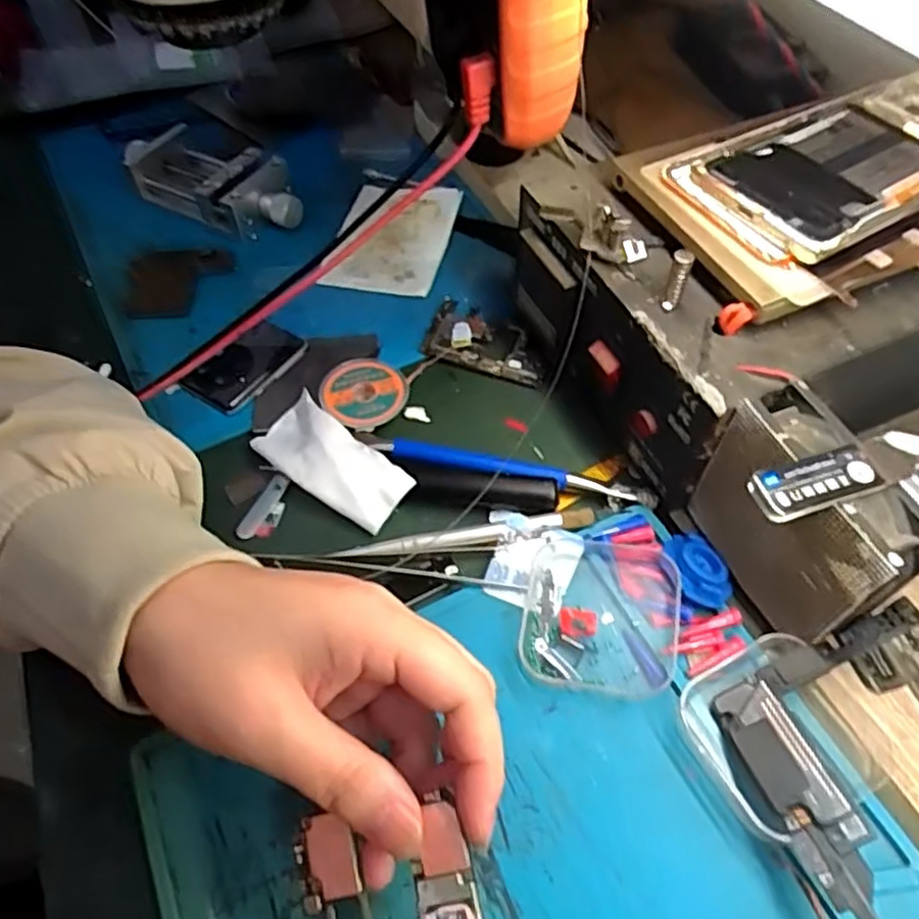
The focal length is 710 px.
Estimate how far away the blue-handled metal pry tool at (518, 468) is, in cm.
35.2
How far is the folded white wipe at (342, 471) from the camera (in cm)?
35.3
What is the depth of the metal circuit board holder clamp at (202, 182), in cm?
47.9
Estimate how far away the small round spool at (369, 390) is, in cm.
37.7
